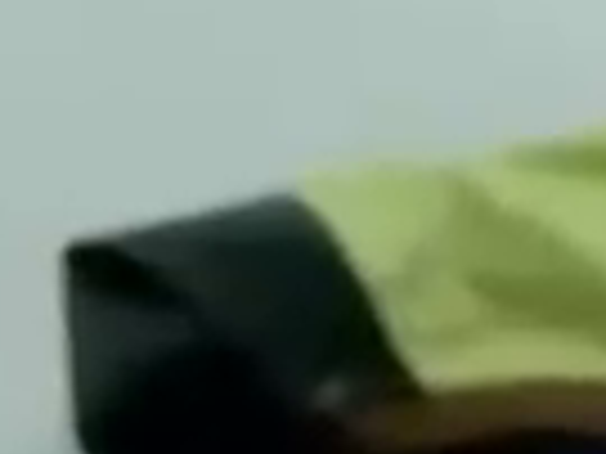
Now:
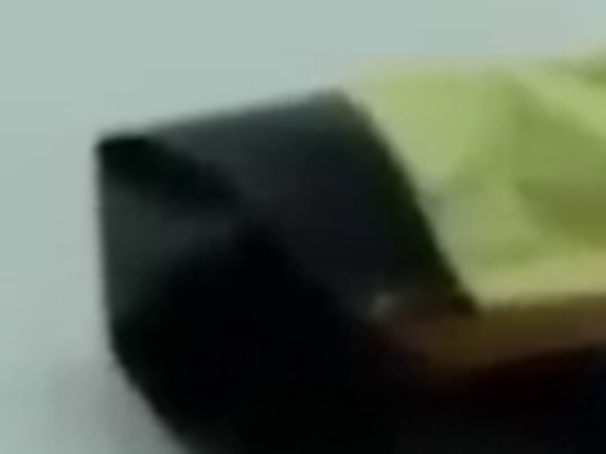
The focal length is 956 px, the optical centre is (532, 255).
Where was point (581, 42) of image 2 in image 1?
[540, 119]
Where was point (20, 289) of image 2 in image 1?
[0, 376]
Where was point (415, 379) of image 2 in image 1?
out of view
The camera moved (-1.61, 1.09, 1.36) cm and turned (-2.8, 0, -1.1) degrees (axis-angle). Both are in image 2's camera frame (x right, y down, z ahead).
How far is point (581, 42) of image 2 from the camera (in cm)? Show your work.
Match in image 1: (540, 119)
Lens distortion: small
Without the rotation = (540, 119) rotated by (2.8, 0, 1.1) degrees = (543, 71)
Disparity in x = 543 - 581 = -38 px
Pixels from centre = 543 - 532 = 11 px
Depth = (focal length × move right - pixels from centre × move ahead) / disparity = (956 × (-1.61) - 11 × 1.36) / (-38) = (-1539.16 - 14.96) / (-38) = -1554.12 / (-38) = 40.9 cm
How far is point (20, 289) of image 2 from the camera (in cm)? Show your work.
Match in image 1: (0, 376)
Lens distortion: too large to triangulate
Depth ≈ 23.3 cm
